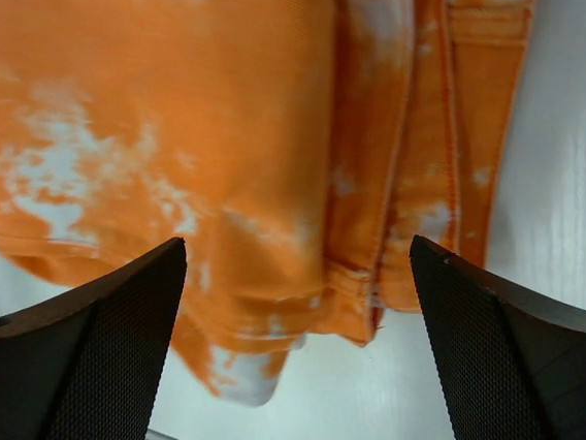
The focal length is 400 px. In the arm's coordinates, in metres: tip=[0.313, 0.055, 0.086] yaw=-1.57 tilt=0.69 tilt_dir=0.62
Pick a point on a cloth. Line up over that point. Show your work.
Cloth: pixel (293, 108)
Spot straight below the gripper: (346, 203)
Gap right in the image ~ -0.015 m
Gap up in the image ~ 0.047 m
Image right, in the arm's axes = (cos(yaw), sin(yaw)) = (cos(-1.57), sin(-1.57)) = (0.001, -1.000)
Image up, in the arm's axes = (-sin(yaw), cos(yaw)) = (1.000, 0.001)
Move = gap right * image right + gap up * image up = -0.015 * (0.001, -1.000) + 0.047 * (1.000, 0.001) = (0.047, 0.015) m
New position = tip + move = (0.313, 0.055) + (0.047, 0.015) = (0.360, 0.070) m
Length of the move = sqrt(0.047**2 + 0.015**2) = 0.049 m
Lined up before the move (within 0.02 m)? 0.049 >= 0.02, so no
